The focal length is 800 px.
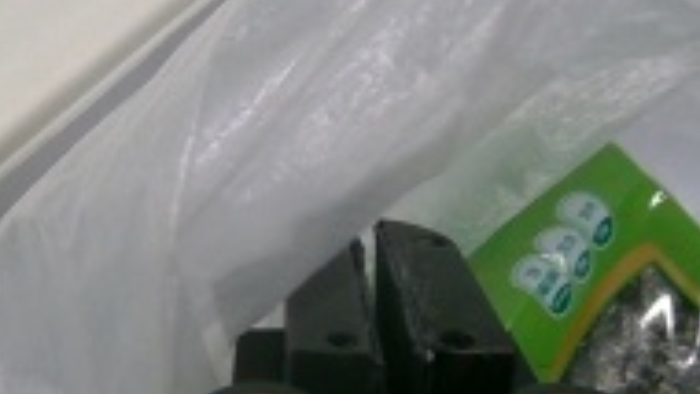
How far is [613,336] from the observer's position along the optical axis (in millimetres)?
152

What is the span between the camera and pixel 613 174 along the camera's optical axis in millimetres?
165

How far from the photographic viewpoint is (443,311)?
0.277ft

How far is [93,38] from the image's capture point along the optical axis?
151 mm

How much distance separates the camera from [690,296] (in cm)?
16.3

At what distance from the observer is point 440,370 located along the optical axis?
7.7cm

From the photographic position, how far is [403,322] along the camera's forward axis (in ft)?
0.279

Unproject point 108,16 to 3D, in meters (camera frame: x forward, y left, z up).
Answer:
(0.155, 0.047, 0.035)

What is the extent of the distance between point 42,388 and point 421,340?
62 mm

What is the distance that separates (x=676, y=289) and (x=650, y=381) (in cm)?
2.0

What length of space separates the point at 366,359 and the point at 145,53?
0.096 metres

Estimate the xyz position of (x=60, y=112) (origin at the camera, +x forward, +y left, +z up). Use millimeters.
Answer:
(142, 52, 15)

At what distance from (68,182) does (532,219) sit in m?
0.085

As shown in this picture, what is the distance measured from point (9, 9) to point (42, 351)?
0.069m

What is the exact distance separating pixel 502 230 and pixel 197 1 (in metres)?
0.075

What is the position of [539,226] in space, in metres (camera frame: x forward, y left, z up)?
(0.153, -0.035, -0.006)

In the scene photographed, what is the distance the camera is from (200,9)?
0.163m

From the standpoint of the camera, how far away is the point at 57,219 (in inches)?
4.84
